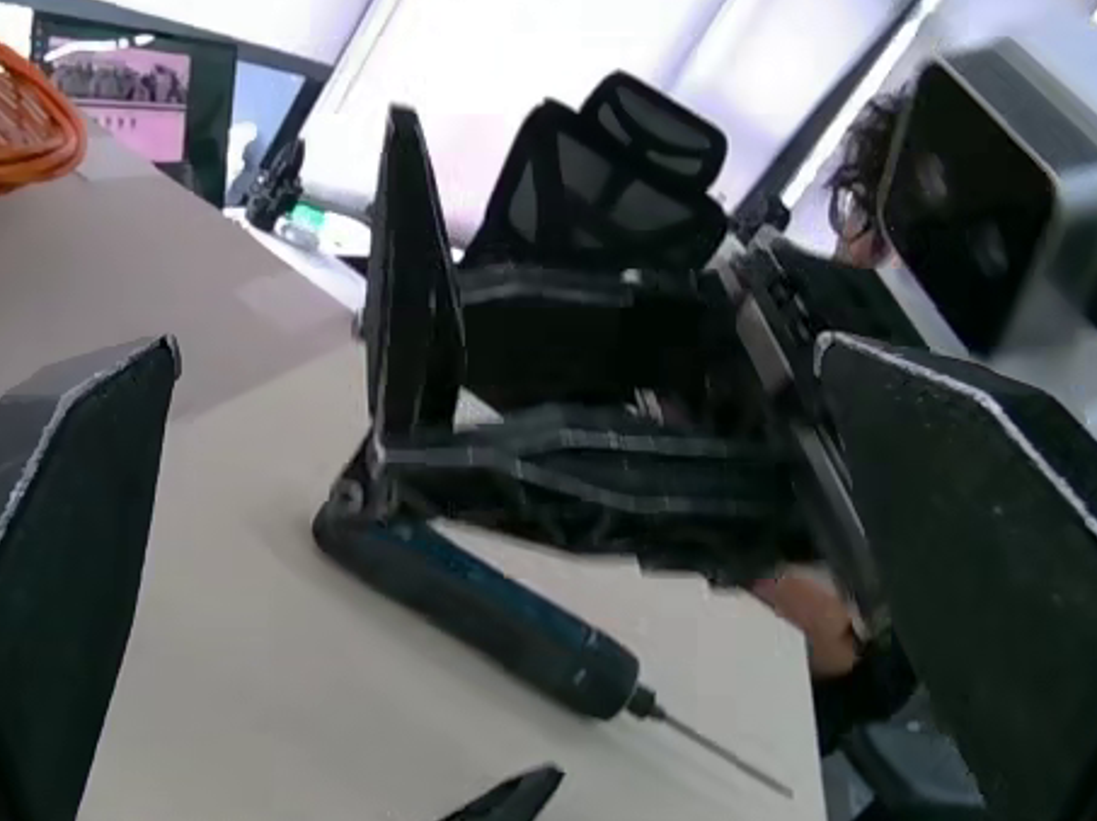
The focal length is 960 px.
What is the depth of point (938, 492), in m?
0.08
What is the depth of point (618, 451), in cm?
14.9
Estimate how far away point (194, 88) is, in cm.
109.9
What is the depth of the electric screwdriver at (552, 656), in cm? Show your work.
Physical size ~ 3.8 cm
Endpoints: (534, 687), (575, 618)
Size in pixels = sqrt((575 - 534)**2 + (687 - 618)**2) = 80 px
Distance from the camera = focal length * physical size / size in pixels = 960 * 3.8 / 80 = 45.6 cm
